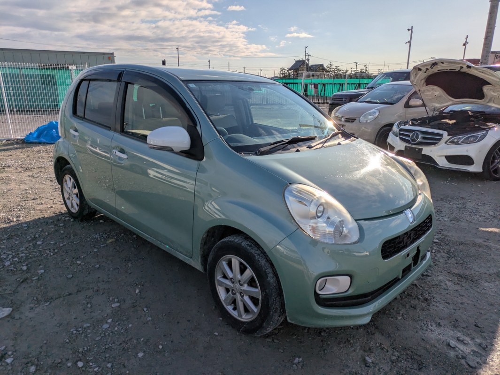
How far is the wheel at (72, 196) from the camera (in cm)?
373.3
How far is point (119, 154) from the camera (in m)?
2.693
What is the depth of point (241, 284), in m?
2.039
